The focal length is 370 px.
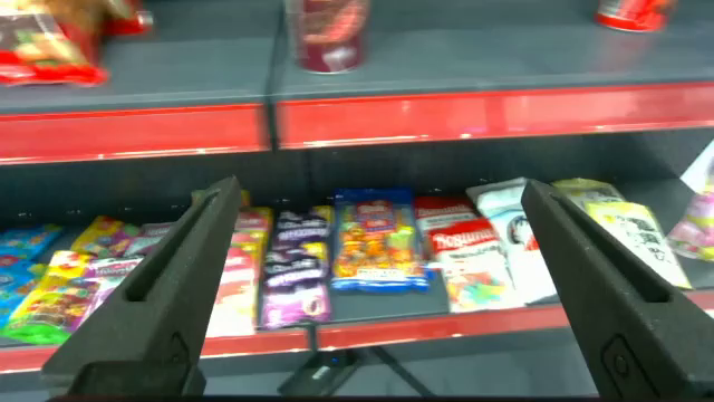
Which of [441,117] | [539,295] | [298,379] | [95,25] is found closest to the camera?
[441,117]

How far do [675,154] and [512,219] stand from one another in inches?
17.94

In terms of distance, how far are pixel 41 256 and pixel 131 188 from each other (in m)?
0.217

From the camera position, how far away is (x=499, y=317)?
0.633 meters

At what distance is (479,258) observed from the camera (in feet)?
2.154

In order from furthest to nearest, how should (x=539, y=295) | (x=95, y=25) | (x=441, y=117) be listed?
(x=539, y=295)
(x=95, y=25)
(x=441, y=117)

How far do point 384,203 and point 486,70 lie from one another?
0.428m

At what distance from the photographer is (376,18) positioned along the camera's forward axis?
449 millimetres

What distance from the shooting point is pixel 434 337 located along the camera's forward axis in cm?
64.2

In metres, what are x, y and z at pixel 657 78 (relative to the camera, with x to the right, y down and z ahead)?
(0.270, -0.117, 0.325)

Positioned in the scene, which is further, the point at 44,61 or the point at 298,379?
the point at 298,379

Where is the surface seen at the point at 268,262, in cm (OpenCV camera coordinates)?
(-16.7, 10.2, 68.3)

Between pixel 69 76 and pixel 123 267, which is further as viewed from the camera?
pixel 123 267

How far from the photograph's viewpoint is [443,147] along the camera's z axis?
2.417 feet

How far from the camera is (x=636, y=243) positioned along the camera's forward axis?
69.1 cm

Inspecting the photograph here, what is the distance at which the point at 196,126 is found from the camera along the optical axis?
30.9 centimetres

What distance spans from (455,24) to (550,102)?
180mm

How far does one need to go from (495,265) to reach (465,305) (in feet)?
0.307

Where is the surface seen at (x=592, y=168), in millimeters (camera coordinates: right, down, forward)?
(534, -93, 821)

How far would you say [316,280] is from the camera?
0.645 metres

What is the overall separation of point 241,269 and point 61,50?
1.346 feet

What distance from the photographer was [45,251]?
0.732m

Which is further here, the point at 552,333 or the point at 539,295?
the point at 552,333
